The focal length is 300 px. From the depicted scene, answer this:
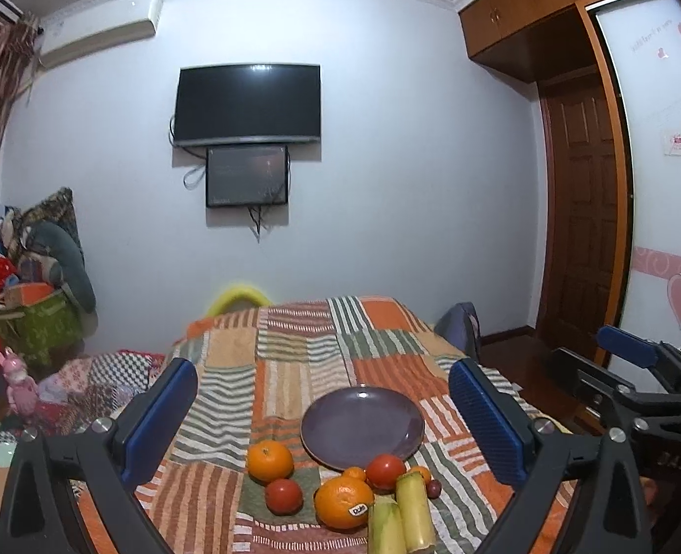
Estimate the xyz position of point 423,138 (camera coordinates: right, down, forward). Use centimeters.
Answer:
(48.6, -79.3, 158.2)

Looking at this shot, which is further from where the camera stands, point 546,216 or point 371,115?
point 546,216

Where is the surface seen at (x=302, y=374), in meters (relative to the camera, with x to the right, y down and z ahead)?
(-0.080, 0.209, 0.623)

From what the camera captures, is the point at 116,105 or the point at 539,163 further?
the point at 539,163

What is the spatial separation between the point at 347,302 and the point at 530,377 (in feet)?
4.725

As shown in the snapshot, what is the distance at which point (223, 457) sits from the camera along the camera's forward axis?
1.188 feet

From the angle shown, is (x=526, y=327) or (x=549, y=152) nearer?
(x=549, y=152)

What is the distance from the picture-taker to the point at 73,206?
1.126 metres

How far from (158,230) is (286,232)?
660mm

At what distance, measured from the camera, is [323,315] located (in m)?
0.850

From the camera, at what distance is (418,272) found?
173.8cm

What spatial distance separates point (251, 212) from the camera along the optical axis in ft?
4.679

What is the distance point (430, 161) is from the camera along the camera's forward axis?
1620 mm

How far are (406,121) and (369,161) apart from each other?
13.61 inches

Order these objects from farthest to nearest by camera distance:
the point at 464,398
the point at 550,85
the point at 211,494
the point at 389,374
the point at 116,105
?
1. the point at 550,85
2. the point at 116,105
3. the point at 389,374
4. the point at 211,494
5. the point at 464,398

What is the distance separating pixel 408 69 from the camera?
57.99 inches

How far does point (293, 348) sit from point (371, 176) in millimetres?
1138

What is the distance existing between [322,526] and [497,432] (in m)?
0.307

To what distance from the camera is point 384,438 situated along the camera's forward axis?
0.417 meters

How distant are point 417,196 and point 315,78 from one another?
855 mm

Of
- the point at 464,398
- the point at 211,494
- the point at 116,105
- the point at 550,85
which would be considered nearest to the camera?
the point at 464,398

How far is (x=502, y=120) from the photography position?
171.0cm

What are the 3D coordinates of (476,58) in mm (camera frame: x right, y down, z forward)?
(958, -1480, 1525)
